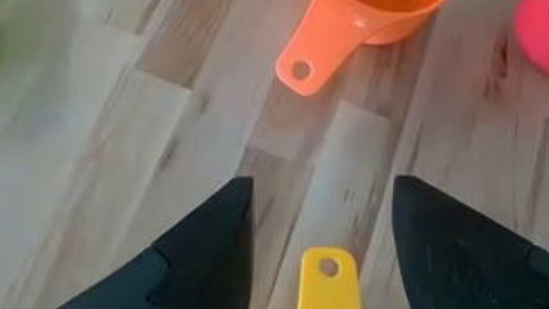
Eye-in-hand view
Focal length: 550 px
- Distance of the spot at <491, 140> from the lens?
[A] 19.7 cm [B] 34.9 cm
- B
- Estimate depth: the spot at <170, 199>.
[A] 21.1 cm [B] 31.7 cm
- B
- How much distance separates the camera from the spot at <7, 205>?
[A] 43.6 cm [B] 30.5 cm [C] 21.4 cm
- B
- Report the depth value at the spot at <442, 143>.
[A] 34.4 cm [B] 13.9 cm [C] 8.8 cm [D] 21.9 cm
- A
